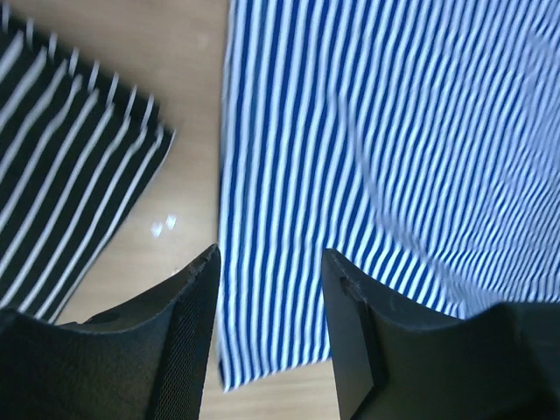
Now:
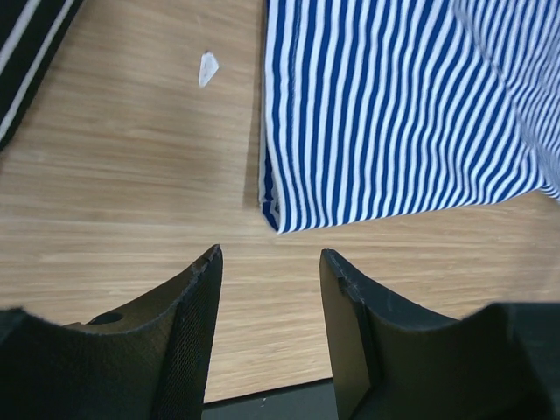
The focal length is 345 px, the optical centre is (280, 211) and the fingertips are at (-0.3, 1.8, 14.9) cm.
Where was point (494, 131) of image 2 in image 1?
[416, 281]
